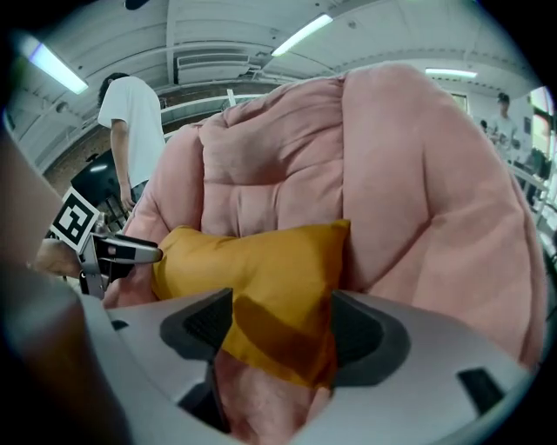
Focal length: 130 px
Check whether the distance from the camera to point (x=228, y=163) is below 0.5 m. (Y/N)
Y.
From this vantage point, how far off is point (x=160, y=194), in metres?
0.264
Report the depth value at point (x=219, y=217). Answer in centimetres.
29.2
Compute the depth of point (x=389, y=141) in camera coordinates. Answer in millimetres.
97
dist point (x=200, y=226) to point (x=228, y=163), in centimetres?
17.8
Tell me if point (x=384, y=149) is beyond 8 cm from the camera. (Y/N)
Y.
